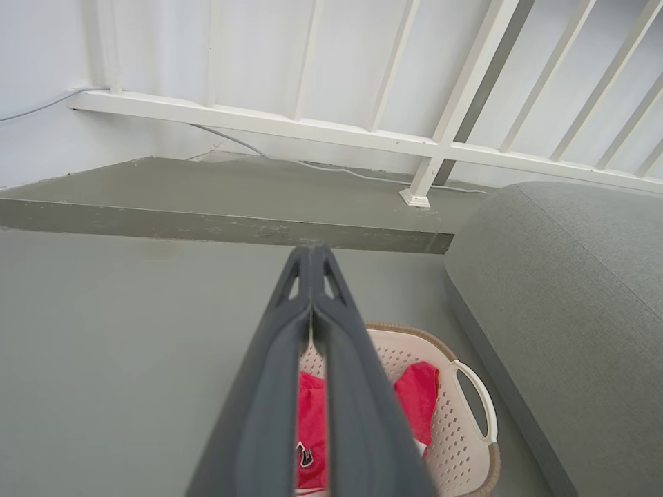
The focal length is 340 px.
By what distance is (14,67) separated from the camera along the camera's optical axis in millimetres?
511

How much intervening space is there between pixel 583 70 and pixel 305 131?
84.4cm

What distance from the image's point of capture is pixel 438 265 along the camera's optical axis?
3.016 ft

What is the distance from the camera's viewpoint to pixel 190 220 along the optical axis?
71.7 cm

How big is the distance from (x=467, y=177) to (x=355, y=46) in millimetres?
601

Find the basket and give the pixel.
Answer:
(465, 422)

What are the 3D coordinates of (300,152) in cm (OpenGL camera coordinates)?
(-9.9, 30.7, -106.1)

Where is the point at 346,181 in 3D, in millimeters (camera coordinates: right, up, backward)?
(44, 200, -1013)

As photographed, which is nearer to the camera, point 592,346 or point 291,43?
point 592,346

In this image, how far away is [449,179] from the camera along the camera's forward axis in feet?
3.994

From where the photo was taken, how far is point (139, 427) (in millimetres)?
442

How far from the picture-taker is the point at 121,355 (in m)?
0.508

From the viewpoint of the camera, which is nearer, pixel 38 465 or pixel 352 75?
pixel 38 465

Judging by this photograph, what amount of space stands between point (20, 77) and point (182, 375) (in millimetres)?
603

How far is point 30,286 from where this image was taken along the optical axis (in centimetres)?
54.7

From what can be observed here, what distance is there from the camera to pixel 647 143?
1126 millimetres

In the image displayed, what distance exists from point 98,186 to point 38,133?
0.148 metres
